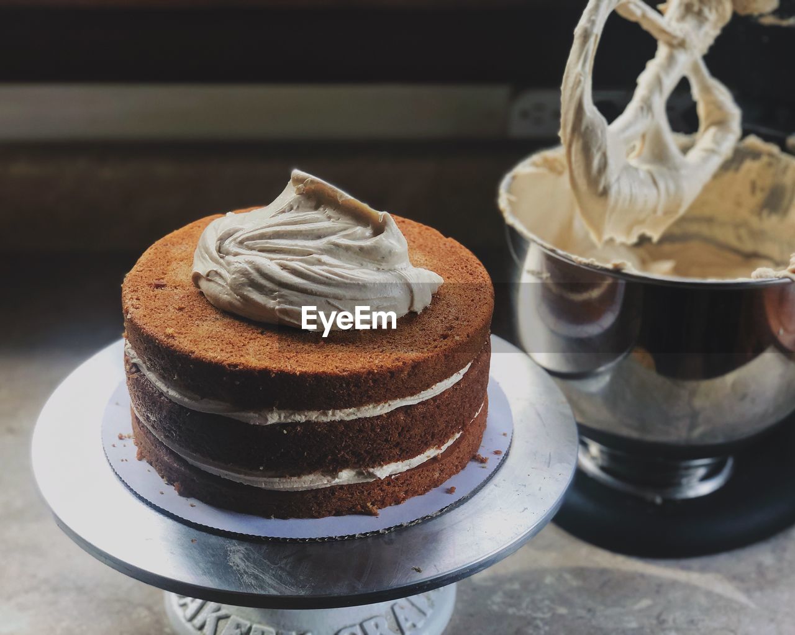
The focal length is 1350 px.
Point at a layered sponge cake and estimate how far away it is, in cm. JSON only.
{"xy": [297, 376], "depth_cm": 69.3}
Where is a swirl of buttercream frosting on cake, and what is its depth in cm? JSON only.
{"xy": [309, 258], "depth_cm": 72.3}
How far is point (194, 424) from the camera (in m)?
0.72
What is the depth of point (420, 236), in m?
0.84
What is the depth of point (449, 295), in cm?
77.2
